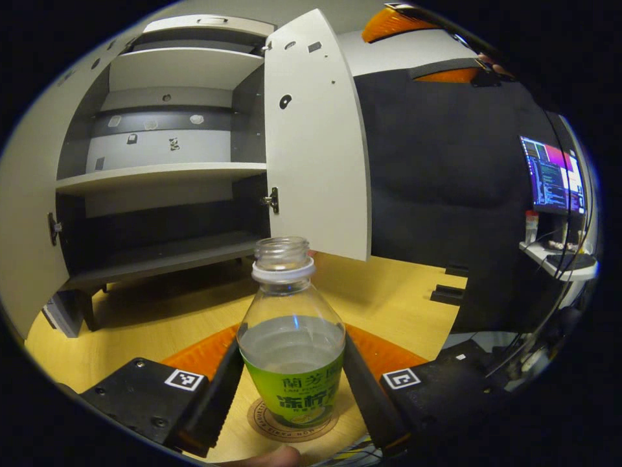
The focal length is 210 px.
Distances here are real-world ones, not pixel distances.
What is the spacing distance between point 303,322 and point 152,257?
44.6 cm

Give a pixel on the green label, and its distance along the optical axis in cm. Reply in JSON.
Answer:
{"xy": [297, 391], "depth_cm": 8.6}

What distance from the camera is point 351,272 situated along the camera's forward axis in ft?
2.009

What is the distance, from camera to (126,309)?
0.334 metres

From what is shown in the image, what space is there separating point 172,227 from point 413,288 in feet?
2.316

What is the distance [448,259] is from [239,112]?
1.285 meters

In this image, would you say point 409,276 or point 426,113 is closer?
point 409,276

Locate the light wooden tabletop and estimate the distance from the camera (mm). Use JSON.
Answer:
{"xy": [169, 325], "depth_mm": 328}

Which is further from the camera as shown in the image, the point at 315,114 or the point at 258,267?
the point at 315,114

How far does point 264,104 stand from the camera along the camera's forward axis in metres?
0.417

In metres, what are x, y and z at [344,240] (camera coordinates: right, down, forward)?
(0.053, 0.012, 0.322)

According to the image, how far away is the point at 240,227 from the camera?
629 millimetres

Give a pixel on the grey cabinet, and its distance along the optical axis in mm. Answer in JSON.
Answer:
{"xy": [162, 172], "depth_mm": 291}

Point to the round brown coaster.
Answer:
[265, 421]

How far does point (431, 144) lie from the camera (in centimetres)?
100.5

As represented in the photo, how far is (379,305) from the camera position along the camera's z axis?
1.387ft

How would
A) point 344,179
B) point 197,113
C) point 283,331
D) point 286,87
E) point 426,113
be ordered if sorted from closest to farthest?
point 283,331
point 344,179
point 286,87
point 197,113
point 426,113

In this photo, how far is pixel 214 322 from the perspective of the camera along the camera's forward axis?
0.368 metres

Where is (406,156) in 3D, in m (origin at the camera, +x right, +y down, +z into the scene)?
(0.523, -0.465, 0.963)

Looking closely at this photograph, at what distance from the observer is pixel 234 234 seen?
576 mm

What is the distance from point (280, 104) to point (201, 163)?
0.229m
